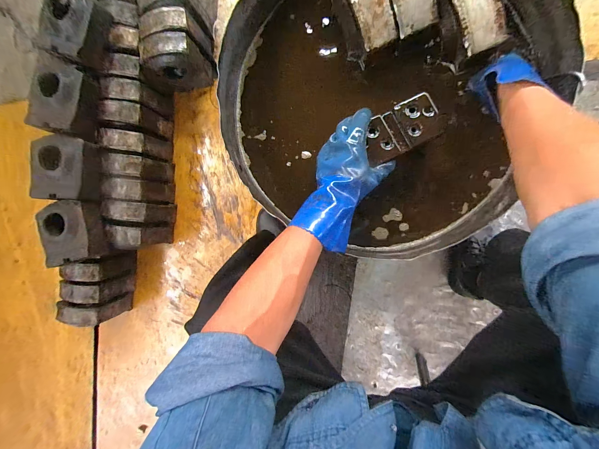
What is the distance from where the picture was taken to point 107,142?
0.766 m

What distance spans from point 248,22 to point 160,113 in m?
0.529

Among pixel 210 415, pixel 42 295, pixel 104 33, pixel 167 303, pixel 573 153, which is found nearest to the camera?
pixel 210 415

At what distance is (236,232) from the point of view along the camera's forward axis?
91.8 cm

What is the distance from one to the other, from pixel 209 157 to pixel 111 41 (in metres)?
0.410

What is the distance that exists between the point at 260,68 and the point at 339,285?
0.649m

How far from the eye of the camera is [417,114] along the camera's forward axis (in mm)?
417

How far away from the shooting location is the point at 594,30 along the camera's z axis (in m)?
0.724

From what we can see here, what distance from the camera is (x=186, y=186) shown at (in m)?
0.956

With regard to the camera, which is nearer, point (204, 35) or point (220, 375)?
point (220, 375)

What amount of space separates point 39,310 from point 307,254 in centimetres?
151.7

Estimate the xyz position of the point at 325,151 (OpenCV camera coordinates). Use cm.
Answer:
(4.4, -12.2, 42.0)

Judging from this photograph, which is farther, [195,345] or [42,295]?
[42,295]

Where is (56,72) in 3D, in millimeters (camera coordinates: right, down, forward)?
(-681, -427, 709)

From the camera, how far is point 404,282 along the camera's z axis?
31.10 inches

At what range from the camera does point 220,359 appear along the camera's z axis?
24.0cm

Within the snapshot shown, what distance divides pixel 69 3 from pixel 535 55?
1150 millimetres

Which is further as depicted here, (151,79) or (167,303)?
(167,303)

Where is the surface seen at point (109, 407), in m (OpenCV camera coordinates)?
(-0.839, 0.810, 1.117)

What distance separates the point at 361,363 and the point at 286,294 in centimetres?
67.9

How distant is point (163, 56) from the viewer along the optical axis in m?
0.759

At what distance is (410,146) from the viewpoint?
0.420 meters

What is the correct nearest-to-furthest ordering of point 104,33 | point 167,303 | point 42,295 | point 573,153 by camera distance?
point 573,153 → point 104,33 → point 167,303 → point 42,295
